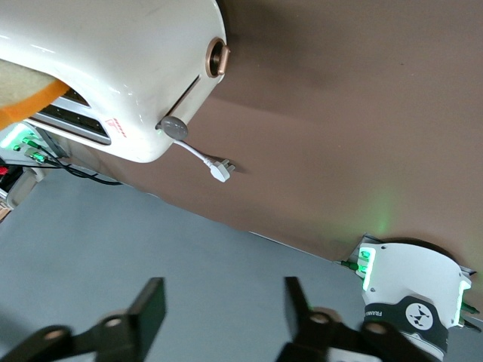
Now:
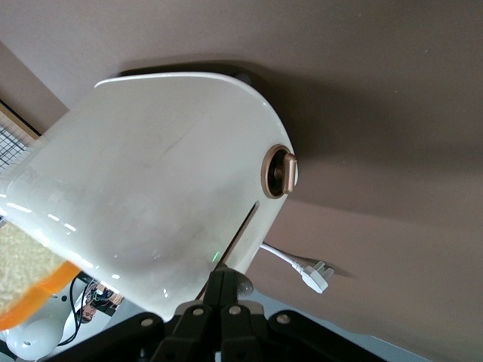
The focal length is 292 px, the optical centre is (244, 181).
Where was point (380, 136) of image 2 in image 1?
[283, 48]
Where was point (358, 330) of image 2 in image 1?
[244, 228]
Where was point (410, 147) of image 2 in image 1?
[299, 58]
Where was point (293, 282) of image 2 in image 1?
[199, 184]
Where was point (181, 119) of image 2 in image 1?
out of view
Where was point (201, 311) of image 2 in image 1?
on the gripper
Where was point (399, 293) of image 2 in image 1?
[277, 183]
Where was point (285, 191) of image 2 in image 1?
[220, 73]
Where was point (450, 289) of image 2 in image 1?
[308, 173]
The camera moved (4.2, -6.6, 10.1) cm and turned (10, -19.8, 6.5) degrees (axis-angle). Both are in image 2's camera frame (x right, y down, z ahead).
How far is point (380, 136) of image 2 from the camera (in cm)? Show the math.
Same point in image 1: (283, 48)
Lens distortion: small
Corrected for the turn = (283, 48) rotated by (-10, 19.8, -6.5) degrees = (375, 86)
Disparity in y = 86 − 136 = -50 px
Pixels from centre = 86 − 181 = -95 px
Depth = (focal length × move down − pixels from centre × move ahead) / disparity = (292 × (-6.6) − (-95) × 10.1) / (-50) = (-1927.2 − (-959.5)) / (-50) = -967.7 / (-50) = 19.4 cm
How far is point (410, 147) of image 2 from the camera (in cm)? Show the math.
Same point in image 1: (299, 58)
Lens distortion: small
Corrected for the turn = (299, 58) rotated by (-10, 19.8, -6.5) degrees = (395, 92)
Disparity in y = 92 − 147 = -55 px
Pixels from centre = 92 − 181 = -89 px
Depth = (focal length × move down − pixels from centre × move ahead) / disparity = (292 × (-6.6) − (-89) × 10.1) / (-55) = (-1927.2 − (-898.9)) / (-55) = -1028.3 / (-55) = 18.7 cm
